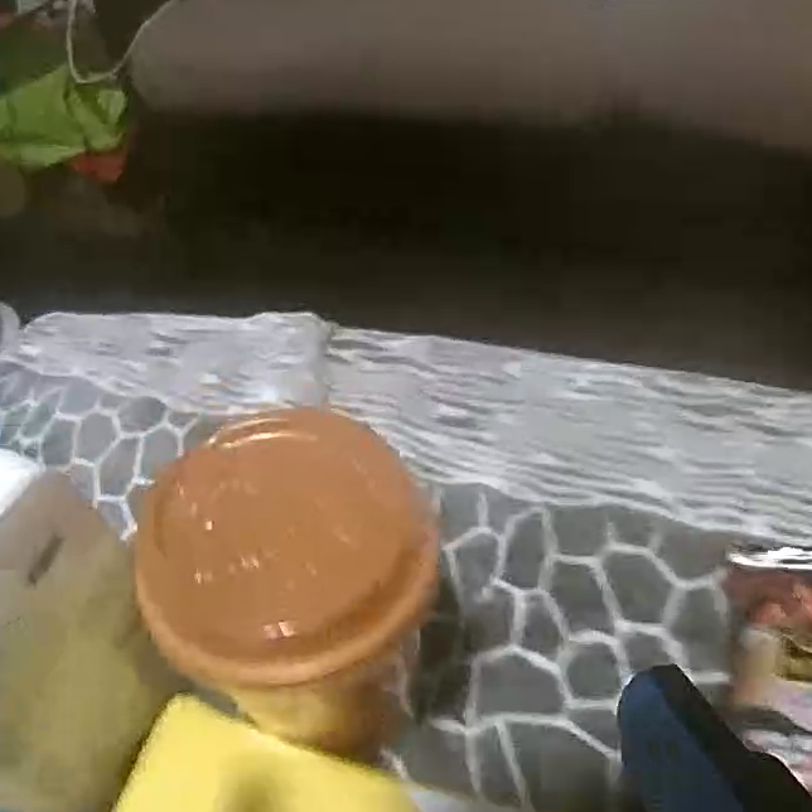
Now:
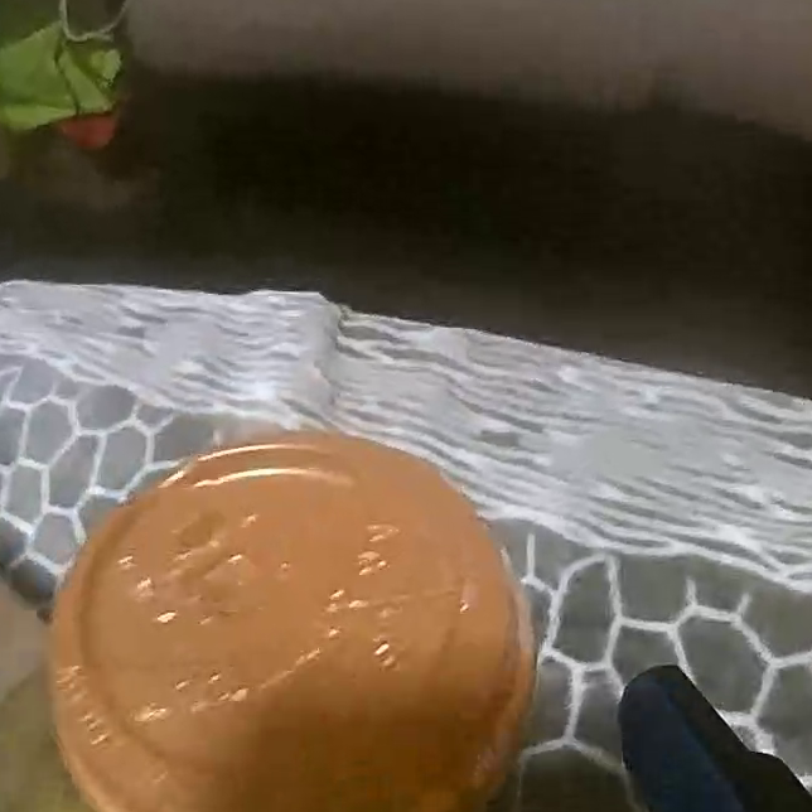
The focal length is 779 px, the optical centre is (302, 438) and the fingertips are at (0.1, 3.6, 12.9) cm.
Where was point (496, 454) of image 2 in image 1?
[453, 434]
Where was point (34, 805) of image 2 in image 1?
[110, 695]
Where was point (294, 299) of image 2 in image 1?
[291, 319]
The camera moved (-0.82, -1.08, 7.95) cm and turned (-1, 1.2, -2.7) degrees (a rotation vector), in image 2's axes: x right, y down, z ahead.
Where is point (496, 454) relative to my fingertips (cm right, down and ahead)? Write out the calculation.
In image 1: (453, 434)
Lens distortion: small
With the camera's turn undone = (453, 434) rotated by (1, -1.2, 2.7) degrees = (437, 427)
Disparity in x = 437 - 496 = -59 px
Pixels from centre = 437 - 302 = 135 px
Depth = (focal length * move right - pixels from centre * move ahead) / disparity = (779 * (-0.82) - 135 * 7.95) / (-59) = (-638.78 - 1073.25) / (-59) = -1712.03 / (-59) = 29.0 cm
Right of the camera ~ 7.4 cm
Down from the camera ~ 0.6 cm
Offset = (right, down, depth) - fingertips = (7.4, 0.6, 29.0) - (0.1, 3.6, 12.9) = (7.3, -3.0, 16.1) cm
Between the fingers? no
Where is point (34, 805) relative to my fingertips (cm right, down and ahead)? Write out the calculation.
In image 1: (110, 695)
Lens distortion: too large to triangulate
Estimated depth ~ 15.4 cm
Right of the camera ~ -6.0 cm
Down from the camera ~ 8.2 cm
Offset = (right, down, depth) - fingertips = (-6.0, 8.2, 15.4) - (0.1, 3.6, 12.9) = (-6.1, 4.6, 2.5) cm
Between the fingers? no
